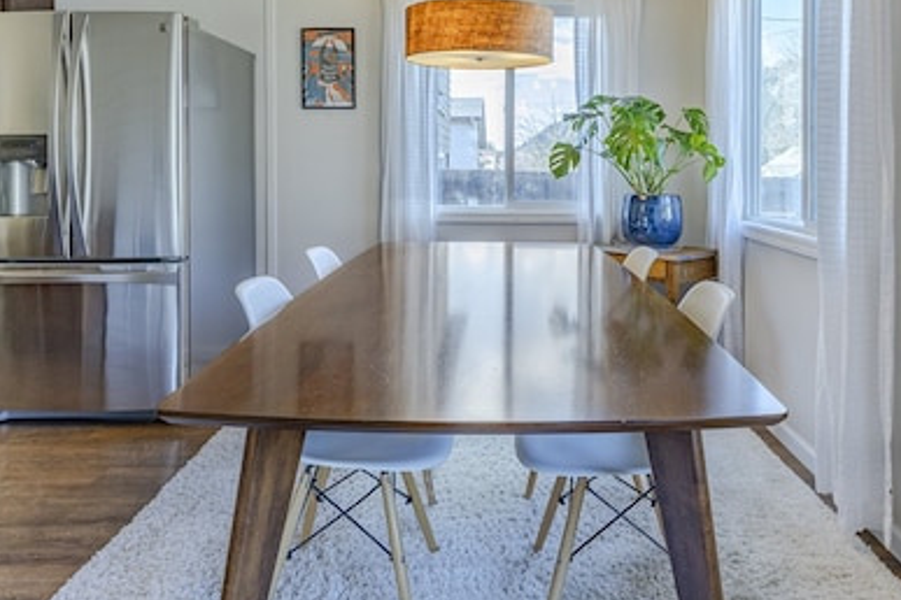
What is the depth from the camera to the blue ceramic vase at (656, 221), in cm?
395.9
